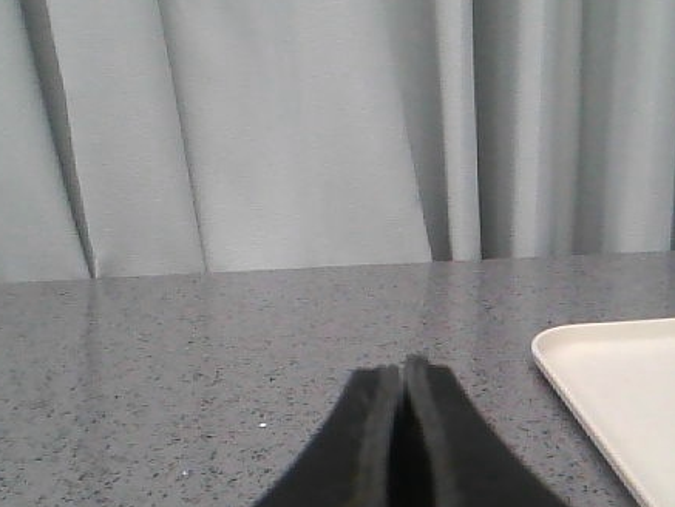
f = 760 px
* **the spot at pixel (674,187) distance from viewpoint:** 25.7 inches
* **the spot at pixel (67,212) distance from viewpoint:** 24.4 inches
* **the spot at pixel (529,368) distance from viewpoint:** 16.5 inches
